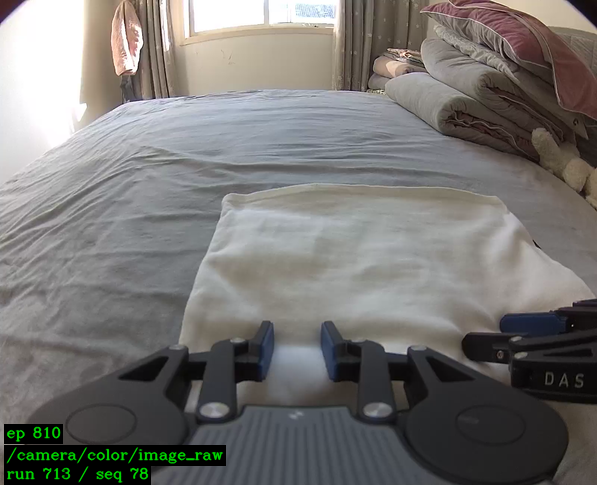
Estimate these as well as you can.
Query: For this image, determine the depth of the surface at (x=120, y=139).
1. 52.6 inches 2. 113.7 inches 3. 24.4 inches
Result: 3. 24.4 inches
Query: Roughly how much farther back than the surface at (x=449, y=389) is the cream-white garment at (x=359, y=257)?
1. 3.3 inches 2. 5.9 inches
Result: 2. 5.9 inches
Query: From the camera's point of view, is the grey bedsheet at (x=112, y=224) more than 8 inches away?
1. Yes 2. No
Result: 1. Yes
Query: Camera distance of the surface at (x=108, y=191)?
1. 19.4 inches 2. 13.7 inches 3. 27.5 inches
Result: 2. 13.7 inches
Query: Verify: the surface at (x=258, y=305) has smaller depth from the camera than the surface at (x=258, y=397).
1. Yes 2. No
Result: 2. No
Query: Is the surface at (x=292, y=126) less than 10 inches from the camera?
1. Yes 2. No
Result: 2. No
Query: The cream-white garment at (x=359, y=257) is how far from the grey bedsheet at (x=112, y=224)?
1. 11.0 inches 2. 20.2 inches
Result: 1. 11.0 inches
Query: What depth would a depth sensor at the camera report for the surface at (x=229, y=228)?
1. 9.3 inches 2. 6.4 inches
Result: 1. 9.3 inches
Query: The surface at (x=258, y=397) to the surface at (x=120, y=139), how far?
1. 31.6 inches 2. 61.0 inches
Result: 1. 31.6 inches
